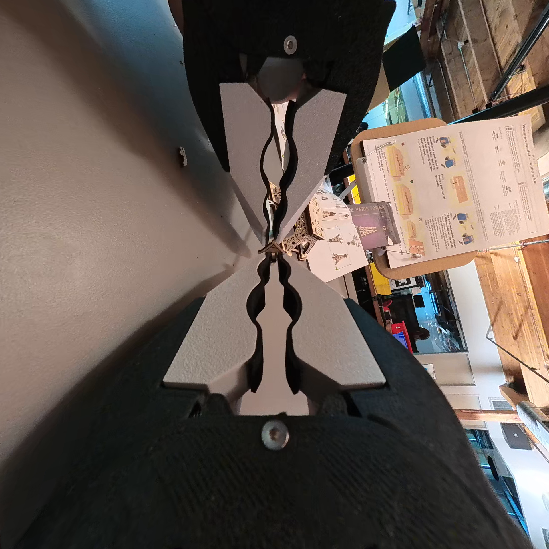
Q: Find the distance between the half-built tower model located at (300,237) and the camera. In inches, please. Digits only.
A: 9.6
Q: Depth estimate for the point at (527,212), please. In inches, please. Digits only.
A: 21.2
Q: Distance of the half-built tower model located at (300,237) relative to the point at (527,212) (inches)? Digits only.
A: 25.4
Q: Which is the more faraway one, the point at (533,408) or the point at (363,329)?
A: point at (533,408)
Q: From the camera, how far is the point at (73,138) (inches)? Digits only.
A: 3.4
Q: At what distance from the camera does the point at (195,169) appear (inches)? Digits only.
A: 5.8
